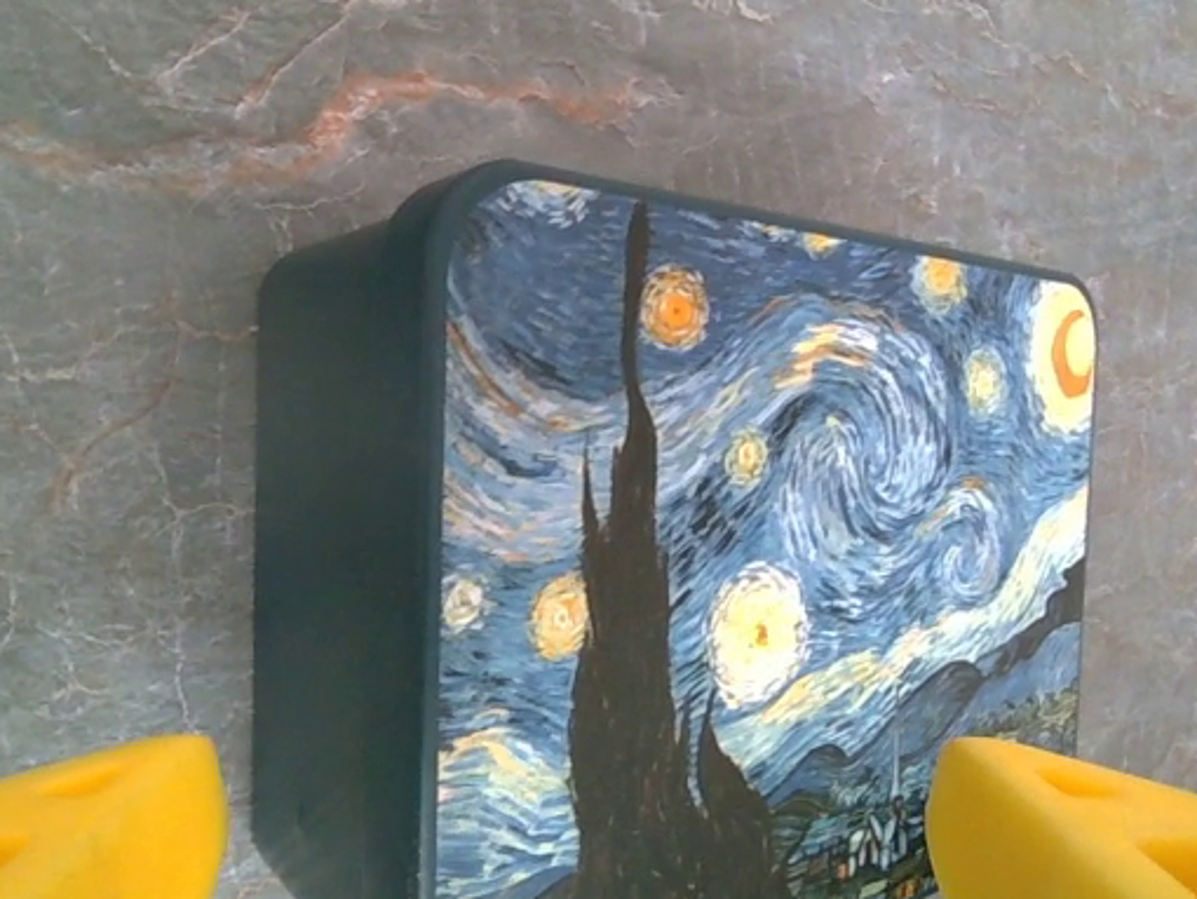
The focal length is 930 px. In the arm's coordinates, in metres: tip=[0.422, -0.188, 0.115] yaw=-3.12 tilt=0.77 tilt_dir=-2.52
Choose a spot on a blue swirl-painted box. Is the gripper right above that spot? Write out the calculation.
Blue swirl-painted box: at (766, 578)
Spot straight below the gripper: (435, 708)
Error right in the picture: about 0.059 m
Error up in the picture: about 0.009 m
Picture right, in the arm's axes = (cos(yaw), sin(yaw)) = (cos(-3.12), sin(-3.12)) = (-1.000, -0.022)
Picture up, in the arm's axes = (-sin(yaw), cos(yaw)) = (0.022, -1.000)
Move = error right * picture right + error up * picture up = 0.059 * (-1.000, -0.022) + 0.009 * (0.022, -1.000) = (-0.059, -0.010) m
Target = tip + move = (0.422, -0.188) + (-0.059, -0.010) = (0.363, -0.198) m
Length of the move = sqrt((-0.059)^2 + (-0.010)^2) = 0.060 m
Lined up (within 0.02 m)? 0.060 >= 0.02, so no
